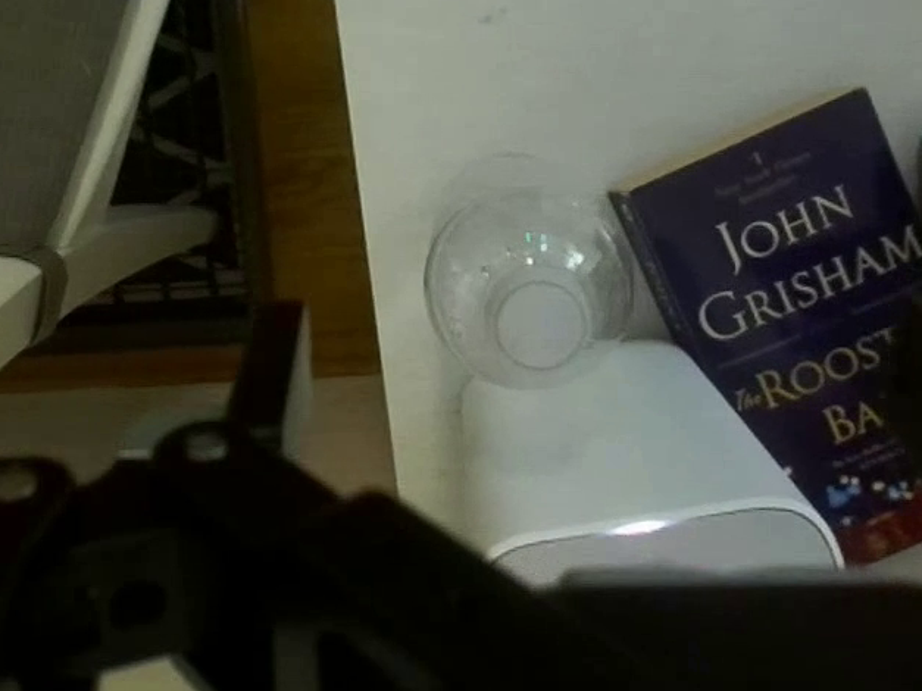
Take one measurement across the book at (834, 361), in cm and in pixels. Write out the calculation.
Real size ≈ 18.4 cm
Opposite edges: (737, 142), (914, 542)
Apparent size = √((914 - 737)² + (542 - 142)²) = 437 px
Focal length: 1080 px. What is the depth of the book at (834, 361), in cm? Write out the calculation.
Distance from the camera = focal length · real size / apparent size = 1080 · 18.4 / 437 = 45.5 cm
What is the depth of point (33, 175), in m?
0.66
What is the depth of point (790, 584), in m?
0.10
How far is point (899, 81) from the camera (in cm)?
46.0
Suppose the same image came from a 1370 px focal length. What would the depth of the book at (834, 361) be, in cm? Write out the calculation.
Distance from the camera = focal length · real size / apparent size = 1370 · 18.4 / 437 = 57.7 cm
